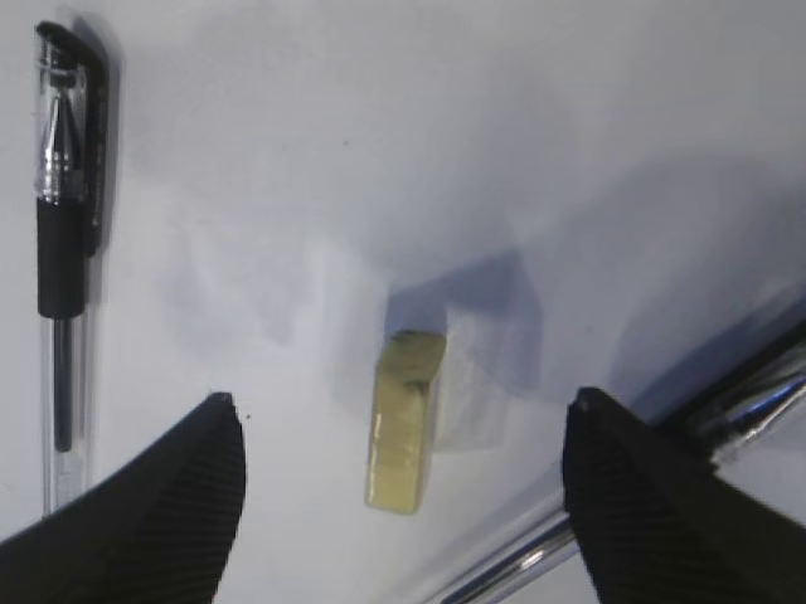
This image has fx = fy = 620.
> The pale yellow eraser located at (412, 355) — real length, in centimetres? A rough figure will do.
4 centimetres
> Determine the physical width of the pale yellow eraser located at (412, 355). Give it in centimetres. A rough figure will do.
1 centimetre
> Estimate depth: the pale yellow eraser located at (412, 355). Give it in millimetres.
129 millimetres
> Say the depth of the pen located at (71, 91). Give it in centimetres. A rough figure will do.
14 centimetres
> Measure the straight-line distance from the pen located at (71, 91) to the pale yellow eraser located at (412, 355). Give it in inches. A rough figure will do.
4 inches
